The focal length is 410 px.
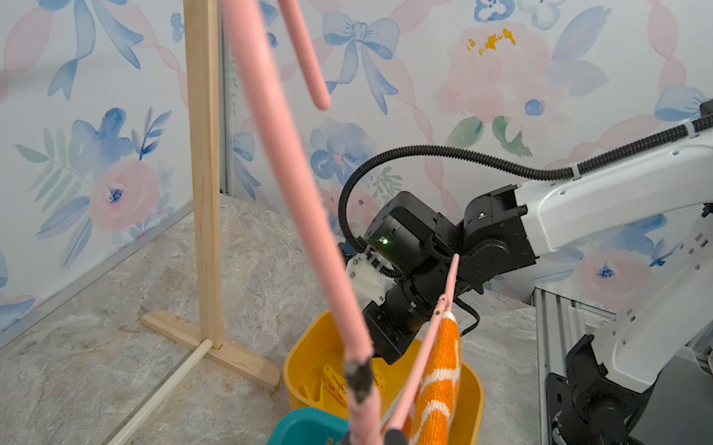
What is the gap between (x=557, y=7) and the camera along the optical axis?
1.942 ft

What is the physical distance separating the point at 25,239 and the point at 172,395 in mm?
290

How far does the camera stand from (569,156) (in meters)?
0.687

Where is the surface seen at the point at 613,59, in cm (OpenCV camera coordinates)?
(39.4, -23.3, 60.0)

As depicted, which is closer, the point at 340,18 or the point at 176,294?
the point at 176,294

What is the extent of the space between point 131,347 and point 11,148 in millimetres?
281

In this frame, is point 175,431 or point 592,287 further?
point 592,287

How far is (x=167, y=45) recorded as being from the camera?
2.334 ft

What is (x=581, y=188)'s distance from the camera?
0.365 metres

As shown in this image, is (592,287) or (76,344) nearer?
(76,344)

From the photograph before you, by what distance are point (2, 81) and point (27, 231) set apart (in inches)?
7.42

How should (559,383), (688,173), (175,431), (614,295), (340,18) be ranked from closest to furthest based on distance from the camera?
(688,173) → (175,431) → (559,383) → (340,18) → (614,295)

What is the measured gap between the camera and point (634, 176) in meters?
0.343

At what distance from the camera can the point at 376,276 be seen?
20.27 inches

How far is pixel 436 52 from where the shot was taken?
681 mm

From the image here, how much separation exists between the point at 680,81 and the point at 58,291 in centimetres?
98.4

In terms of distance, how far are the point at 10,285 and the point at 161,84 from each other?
0.364 metres

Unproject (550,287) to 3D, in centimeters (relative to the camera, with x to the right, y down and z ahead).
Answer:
(39.7, 12.3, 81.5)

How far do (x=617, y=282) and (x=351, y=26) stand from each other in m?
0.670

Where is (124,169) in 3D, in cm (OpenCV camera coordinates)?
(-38.8, -8.4, 70.7)

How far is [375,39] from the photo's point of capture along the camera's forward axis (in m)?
0.708

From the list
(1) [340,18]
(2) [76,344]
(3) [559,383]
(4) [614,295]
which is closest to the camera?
(2) [76,344]

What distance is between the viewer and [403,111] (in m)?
0.749
